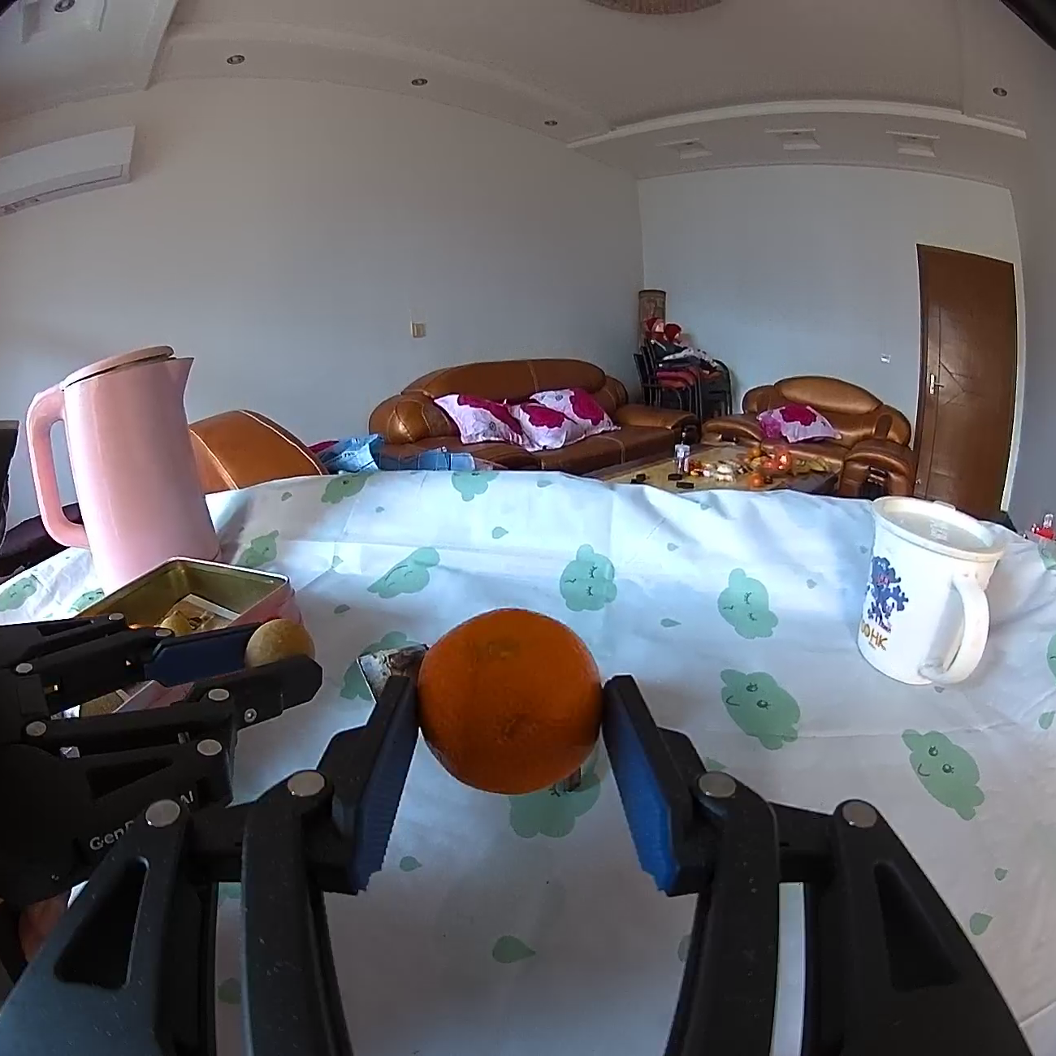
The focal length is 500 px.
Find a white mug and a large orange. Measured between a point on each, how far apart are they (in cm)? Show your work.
White mug: pixel (923, 629), depth ≈ 21.5 cm
Large orange: pixel (508, 683), depth ≈ 10.5 cm
Gap across the image ≈ 24.4 cm
Depth gap = 21.5 − 10.5 = 11.0 cm
Total distance = √(gap across the image² + depth gap²) = √(24.4² + 11.0²) = 26.8 cm
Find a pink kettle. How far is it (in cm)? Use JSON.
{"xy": [142, 504], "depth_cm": 35.8}
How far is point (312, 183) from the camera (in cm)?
205.6
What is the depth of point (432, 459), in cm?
167.7
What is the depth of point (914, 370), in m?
2.665
